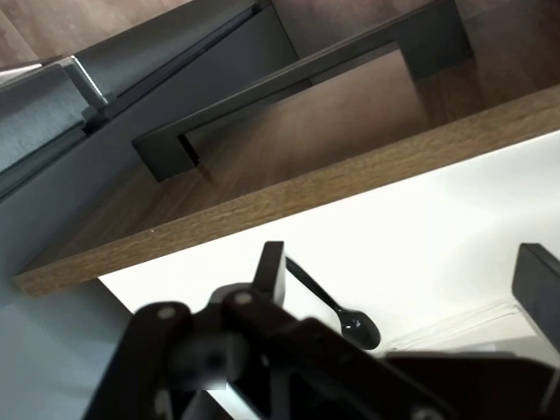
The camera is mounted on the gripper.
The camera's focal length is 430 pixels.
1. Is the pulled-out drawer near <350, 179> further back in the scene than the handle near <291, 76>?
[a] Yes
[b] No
[b]
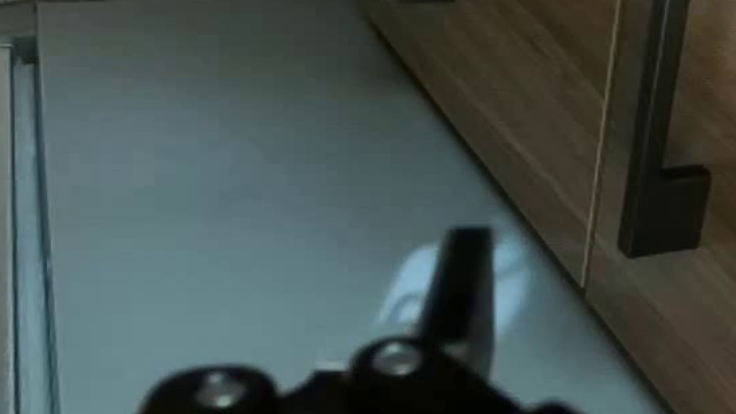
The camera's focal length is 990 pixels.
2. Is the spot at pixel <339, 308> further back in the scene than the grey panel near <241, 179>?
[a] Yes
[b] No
[b]
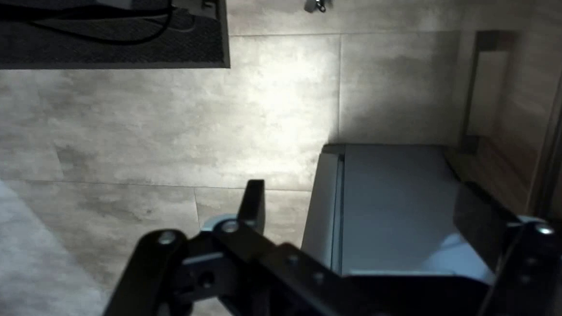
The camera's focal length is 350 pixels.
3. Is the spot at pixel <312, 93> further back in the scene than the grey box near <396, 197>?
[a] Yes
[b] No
[a]
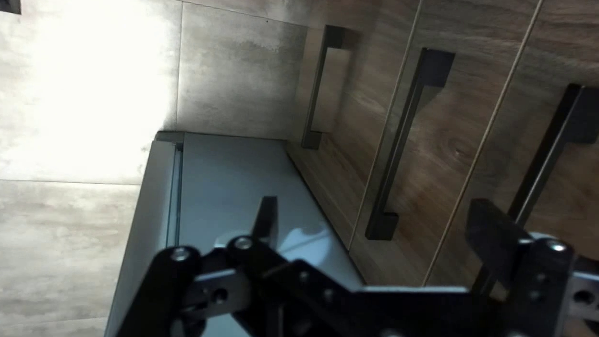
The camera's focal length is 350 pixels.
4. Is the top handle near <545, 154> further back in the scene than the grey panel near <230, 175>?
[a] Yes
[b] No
[b]
